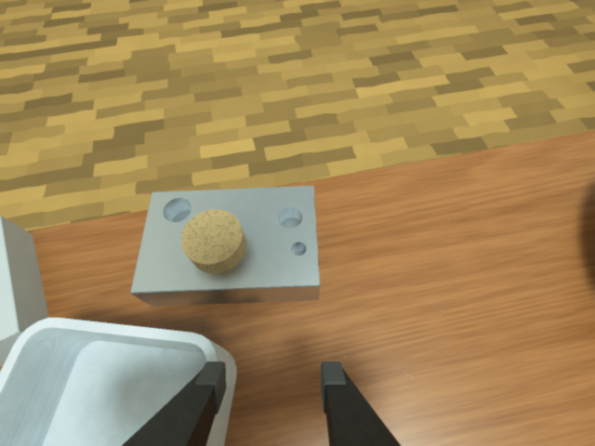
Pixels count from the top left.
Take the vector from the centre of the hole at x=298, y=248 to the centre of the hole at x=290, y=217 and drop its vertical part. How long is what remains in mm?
23 millimeters.
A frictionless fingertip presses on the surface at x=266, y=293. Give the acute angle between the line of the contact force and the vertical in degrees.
90°.
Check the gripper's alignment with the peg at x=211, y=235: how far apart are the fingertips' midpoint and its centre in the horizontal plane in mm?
85 millimeters.
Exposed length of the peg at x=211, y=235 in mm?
16 millimeters.
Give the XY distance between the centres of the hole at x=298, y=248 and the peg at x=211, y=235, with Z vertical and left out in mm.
50 millimeters.
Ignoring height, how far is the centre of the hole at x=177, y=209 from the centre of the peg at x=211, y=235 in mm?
41 millimeters.
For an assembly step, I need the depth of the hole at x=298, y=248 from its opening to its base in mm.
14 millimeters.
